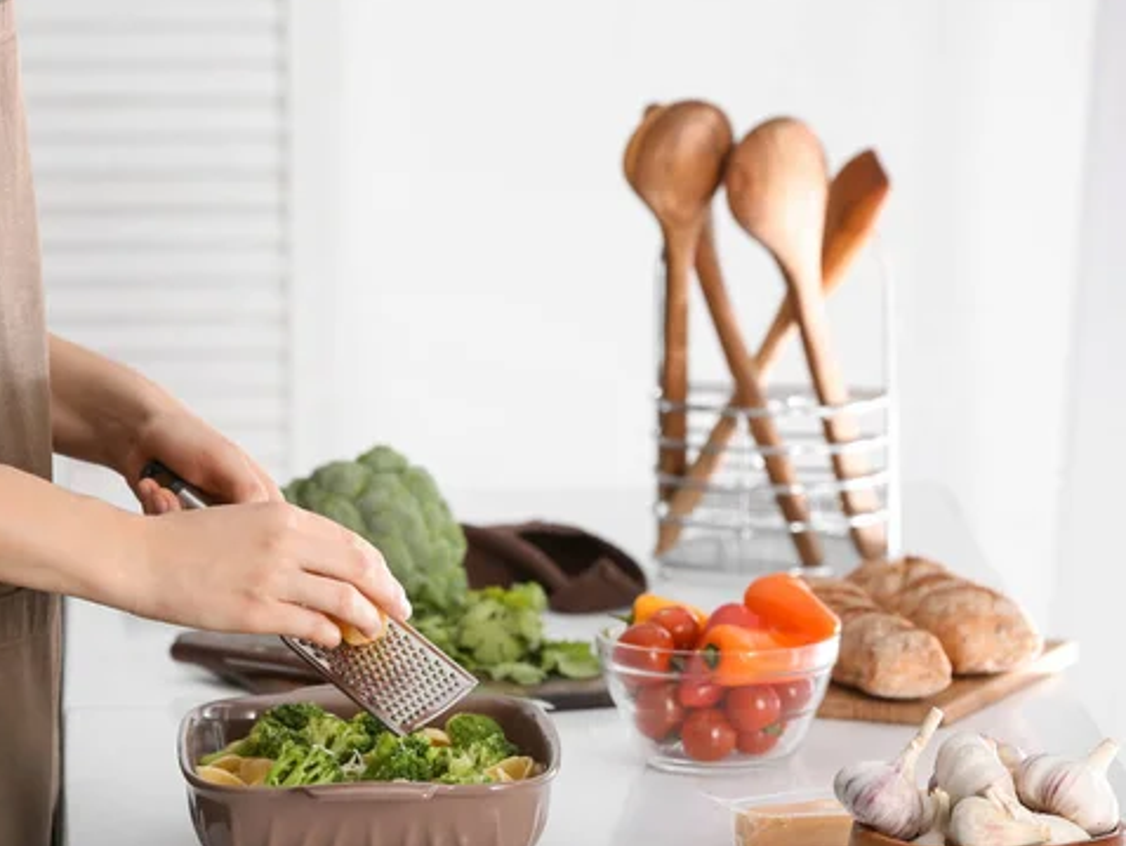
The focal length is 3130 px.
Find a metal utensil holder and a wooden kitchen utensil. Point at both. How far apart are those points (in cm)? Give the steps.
Metal utensil holder: pixel (752, 496), depth ≈ 212.8 cm
Wooden kitchen utensil: pixel (738, 368), depth ≈ 206.1 cm
Difference in the image plane ≈ 8.6 cm
Depth difference = 212.8 - 206.1 = 6.7 cm
Straight-line distance = √(difference in the image plane² + depth difference²) = √(8.6² + 6.7²) = 10.9 cm
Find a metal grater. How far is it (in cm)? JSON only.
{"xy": [373, 665], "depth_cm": 154.8}
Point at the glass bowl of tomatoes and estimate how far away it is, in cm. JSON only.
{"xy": [722, 677], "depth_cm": 165.6}
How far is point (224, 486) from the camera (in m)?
1.68
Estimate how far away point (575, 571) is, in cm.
207.8
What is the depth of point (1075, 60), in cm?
285.6
